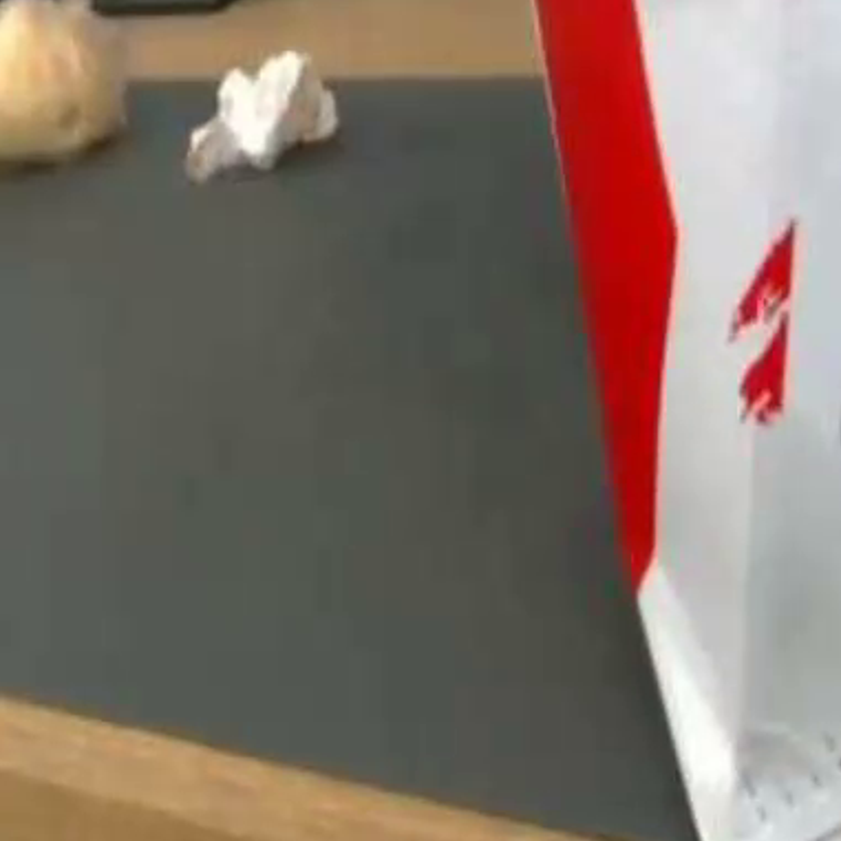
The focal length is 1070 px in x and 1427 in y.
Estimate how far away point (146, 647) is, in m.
0.250
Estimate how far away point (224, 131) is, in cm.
48.0
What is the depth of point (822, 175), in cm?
14.2
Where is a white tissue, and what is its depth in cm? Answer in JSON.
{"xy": [272, 109], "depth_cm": 46.7}
